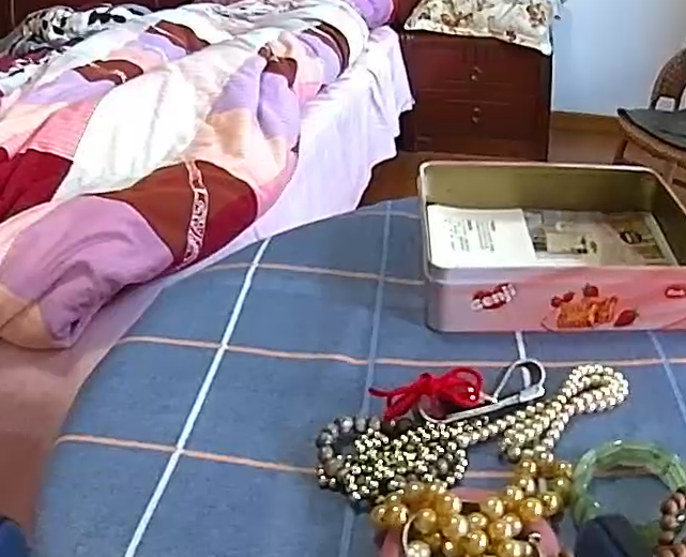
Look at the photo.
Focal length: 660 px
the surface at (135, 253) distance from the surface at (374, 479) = 47.4 centimeters
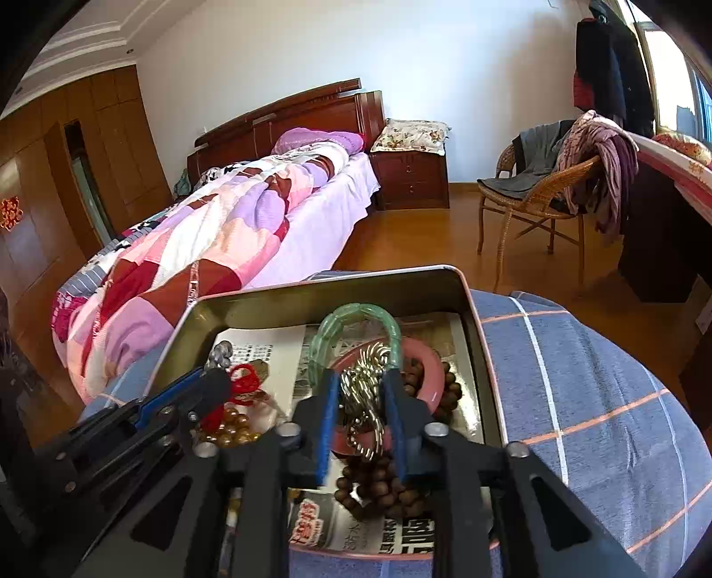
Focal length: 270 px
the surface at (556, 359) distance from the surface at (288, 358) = 18.2 centimeters
